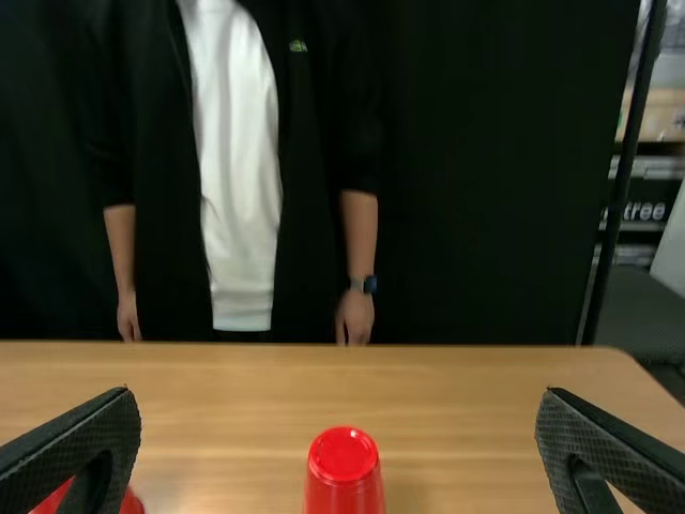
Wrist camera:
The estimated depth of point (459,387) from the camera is 61.5cm.
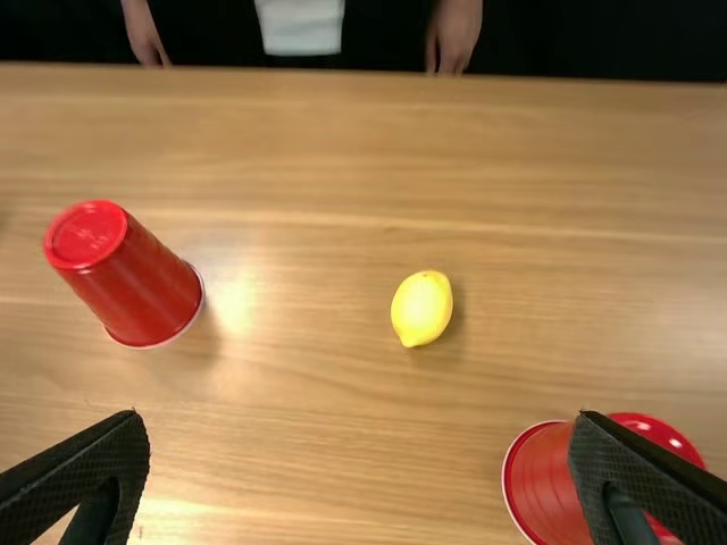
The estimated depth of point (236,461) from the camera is 34.5cm.
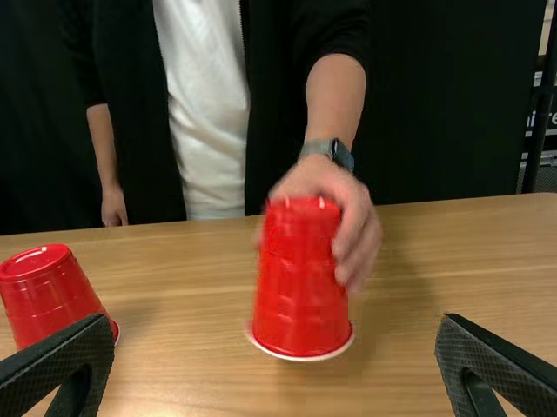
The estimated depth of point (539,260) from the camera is 42.1cm.
